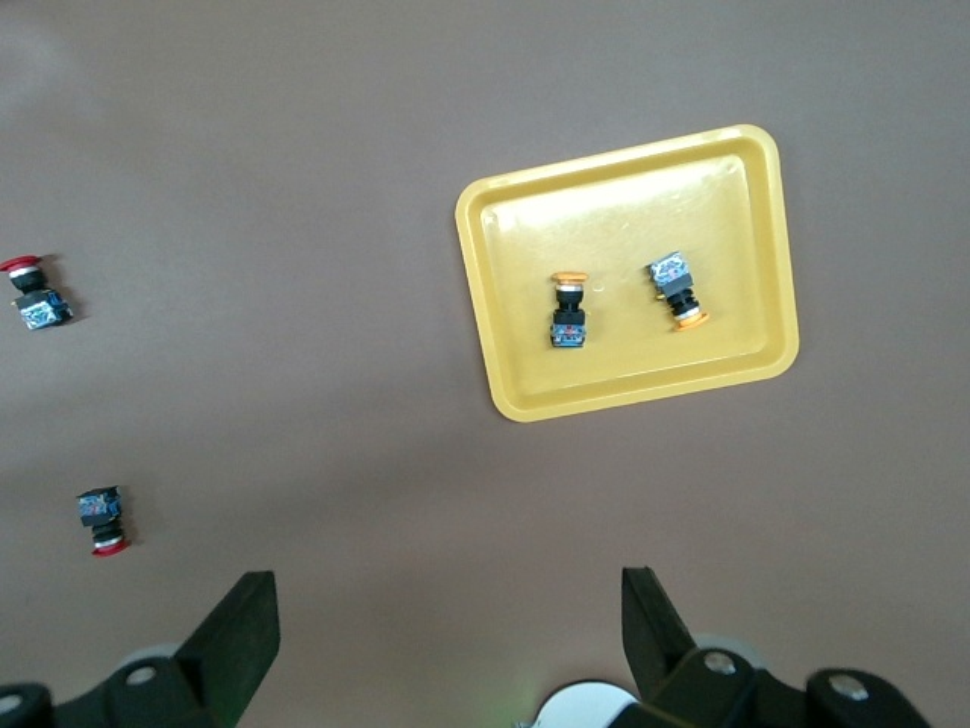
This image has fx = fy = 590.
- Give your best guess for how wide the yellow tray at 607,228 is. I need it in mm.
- 334 mm
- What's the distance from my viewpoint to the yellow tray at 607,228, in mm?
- 634 mm
